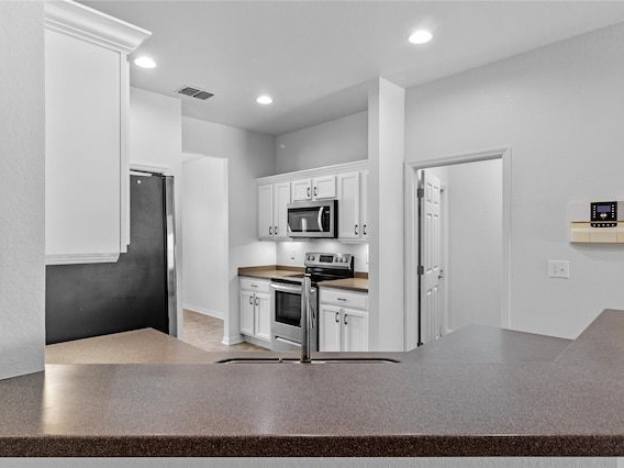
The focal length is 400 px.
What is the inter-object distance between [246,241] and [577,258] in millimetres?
3592

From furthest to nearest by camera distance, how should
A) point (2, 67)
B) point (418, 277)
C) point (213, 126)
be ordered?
point (213, 126), point (418, 277), point (2, 67)

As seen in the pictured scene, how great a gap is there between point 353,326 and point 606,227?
2.12m

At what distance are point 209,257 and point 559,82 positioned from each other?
216 inches

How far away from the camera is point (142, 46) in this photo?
276 cm

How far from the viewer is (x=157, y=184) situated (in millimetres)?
3381

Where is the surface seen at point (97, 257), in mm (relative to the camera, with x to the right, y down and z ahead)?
(-720, 79, 1338)

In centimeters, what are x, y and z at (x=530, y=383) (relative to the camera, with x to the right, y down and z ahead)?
(41, 28, 76)

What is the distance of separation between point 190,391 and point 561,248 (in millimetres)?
2774

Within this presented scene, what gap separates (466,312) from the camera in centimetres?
482

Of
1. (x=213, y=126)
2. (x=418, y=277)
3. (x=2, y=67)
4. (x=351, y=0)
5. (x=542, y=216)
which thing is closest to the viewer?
(x=2, y=67)

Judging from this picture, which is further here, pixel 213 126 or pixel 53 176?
pixel 213 126

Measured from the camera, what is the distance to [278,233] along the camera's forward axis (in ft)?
16.3

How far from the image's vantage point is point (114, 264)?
3015 mm

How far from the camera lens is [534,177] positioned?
285 cm

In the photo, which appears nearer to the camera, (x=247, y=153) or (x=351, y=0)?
(x=351, y=0)

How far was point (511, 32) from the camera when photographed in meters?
2.60

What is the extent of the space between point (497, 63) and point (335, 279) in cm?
253

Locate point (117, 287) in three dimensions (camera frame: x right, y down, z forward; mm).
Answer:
(-1476, 403, 3019)

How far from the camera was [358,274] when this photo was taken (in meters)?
4.48

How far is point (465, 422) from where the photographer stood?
1.95 ft

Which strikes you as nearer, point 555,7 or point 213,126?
point 555,7

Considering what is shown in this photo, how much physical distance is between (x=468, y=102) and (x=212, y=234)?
468 centimetres
